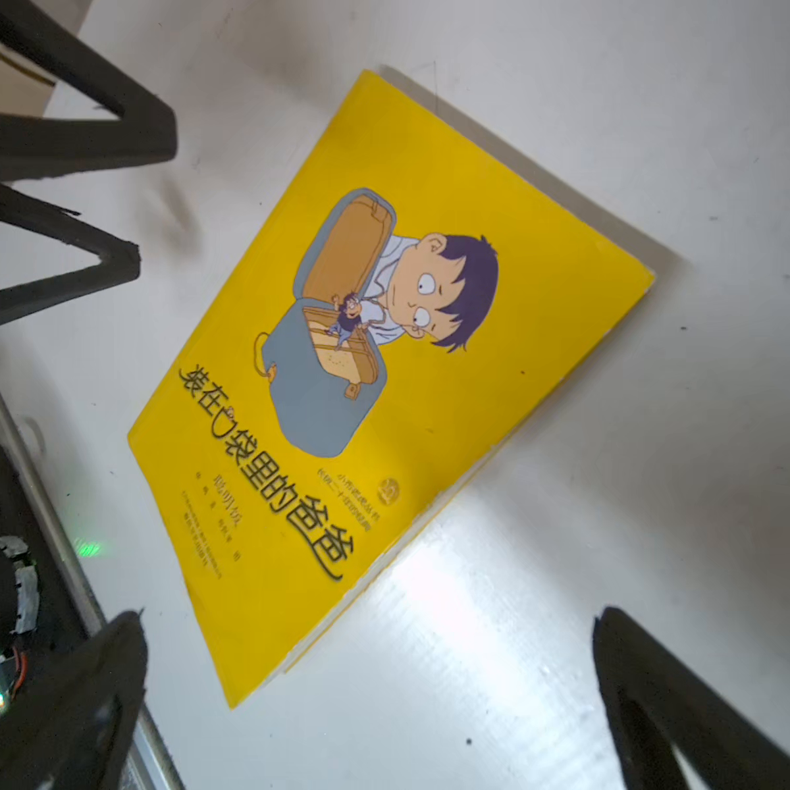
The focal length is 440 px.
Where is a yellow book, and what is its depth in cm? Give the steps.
Location: (421, 294)
Endpoints: (196, 613), (511, 172)
Apparent size = sqrt((511 - 196)^2 + (613 - 172)^2) = 542 px
True size ≈ 22.4 cm
Distance = focal length * true size / apparent size = 440 * 22.4 / 542 = 18.2 cm
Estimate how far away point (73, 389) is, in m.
0.291
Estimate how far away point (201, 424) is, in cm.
22.0
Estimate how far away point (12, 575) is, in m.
0.267
